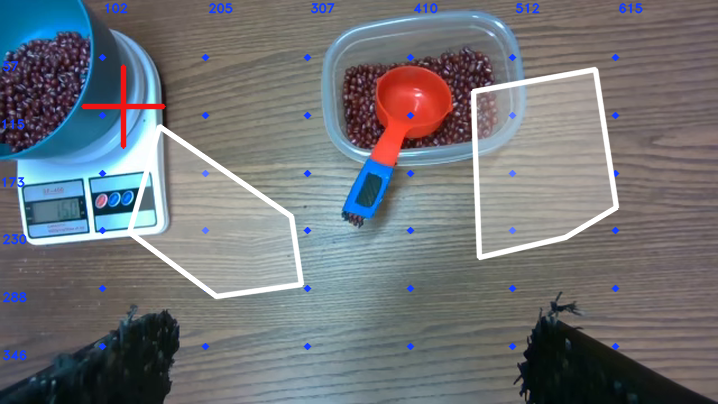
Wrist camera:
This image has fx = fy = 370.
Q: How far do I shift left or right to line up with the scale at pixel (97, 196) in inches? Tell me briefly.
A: For the scale at pixel (97, 196): 10.4 inches to the left.
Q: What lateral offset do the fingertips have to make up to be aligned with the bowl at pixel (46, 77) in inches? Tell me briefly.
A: Maybe 11.8 inches to the left.
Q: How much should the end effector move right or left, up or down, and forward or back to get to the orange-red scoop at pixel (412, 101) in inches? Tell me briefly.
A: It's 1.9 inches to the right, 0.6 inches up and 10.6 inches forward.
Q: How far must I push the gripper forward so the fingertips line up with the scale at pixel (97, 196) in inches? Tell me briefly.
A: Looks like 10.3 inches.
